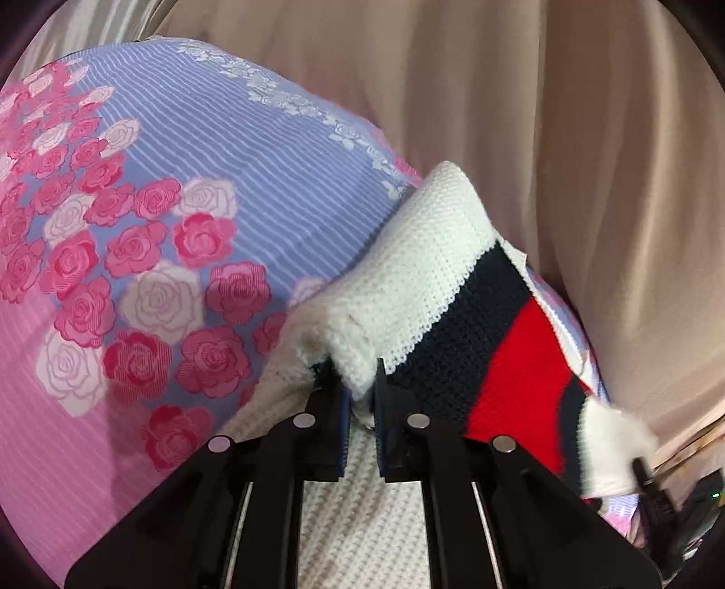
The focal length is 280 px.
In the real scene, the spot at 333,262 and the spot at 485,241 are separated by 0.123 m, point to point.
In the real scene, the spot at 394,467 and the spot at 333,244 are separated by 0.117 m, point to point.
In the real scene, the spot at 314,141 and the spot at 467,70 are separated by 0.201 m, point to point.
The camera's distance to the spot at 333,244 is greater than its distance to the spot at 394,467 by 0.086 m.
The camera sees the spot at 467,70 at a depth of 0.211 m.
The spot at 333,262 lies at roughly 0.148 m from the camera.
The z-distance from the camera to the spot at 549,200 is 0.275 m.
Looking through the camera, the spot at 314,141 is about 0.179 m away.
